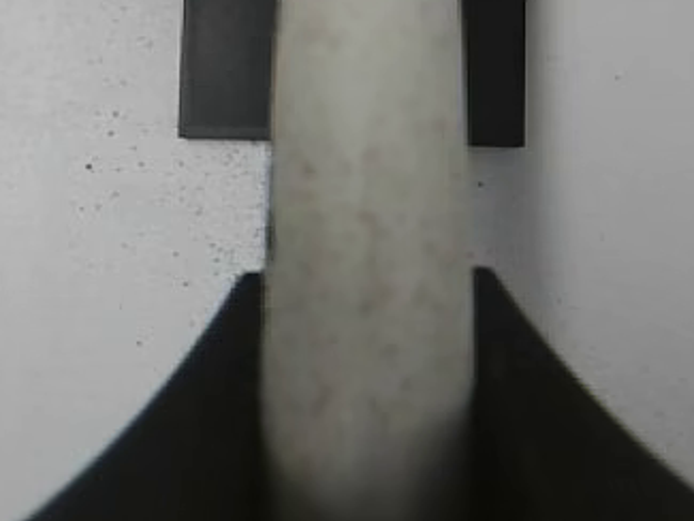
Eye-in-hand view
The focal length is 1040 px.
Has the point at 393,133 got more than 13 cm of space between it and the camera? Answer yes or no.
No
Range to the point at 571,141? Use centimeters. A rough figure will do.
24
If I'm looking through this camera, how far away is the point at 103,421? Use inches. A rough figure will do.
10
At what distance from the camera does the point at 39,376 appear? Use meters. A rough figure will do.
0.24
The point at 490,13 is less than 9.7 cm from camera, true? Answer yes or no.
No
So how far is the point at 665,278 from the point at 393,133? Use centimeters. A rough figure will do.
17
